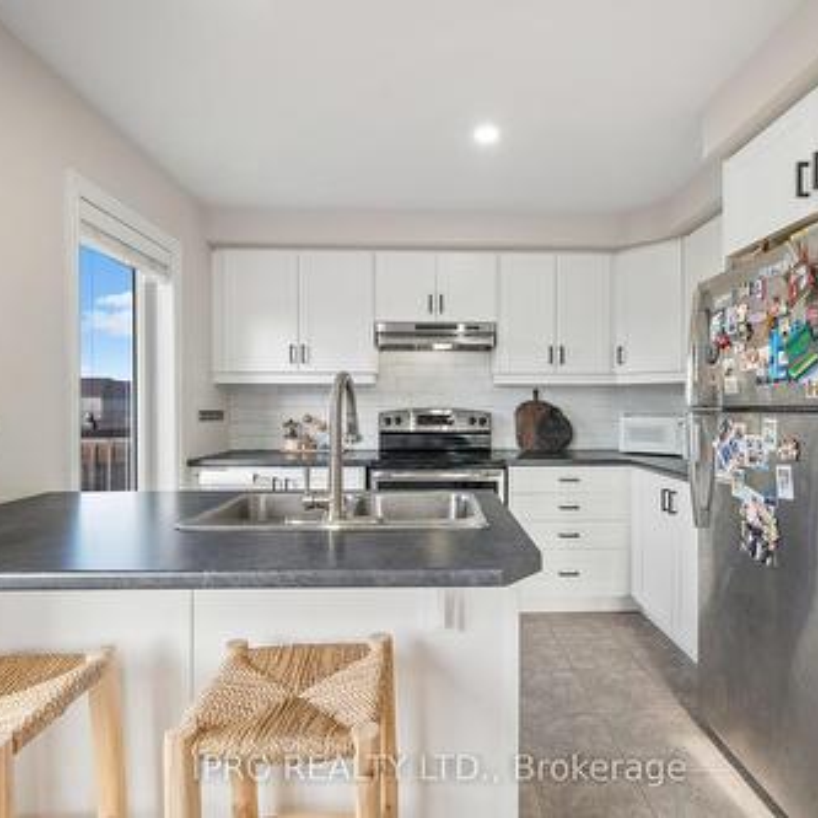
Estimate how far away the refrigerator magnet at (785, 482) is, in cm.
169.9
